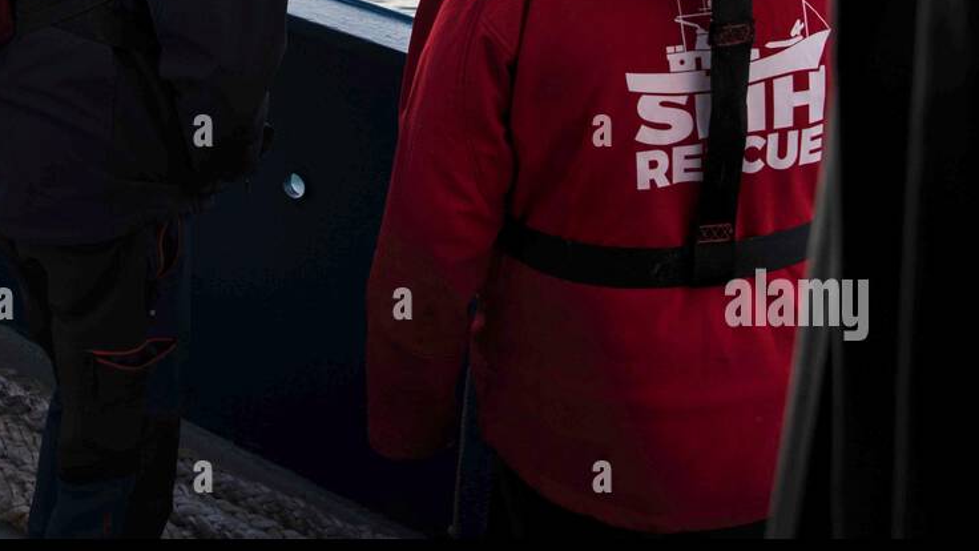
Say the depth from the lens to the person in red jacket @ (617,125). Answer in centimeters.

Close to 282.7 centimeters.

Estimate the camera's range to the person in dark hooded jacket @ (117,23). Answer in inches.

The person in dark hooded jacket @ (117,23) sits about 133.9 inches away.

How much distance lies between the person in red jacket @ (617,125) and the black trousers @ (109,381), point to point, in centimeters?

Roughly 110.9 centimeters.

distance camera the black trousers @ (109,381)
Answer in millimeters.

It's about 3497 millimeters away.

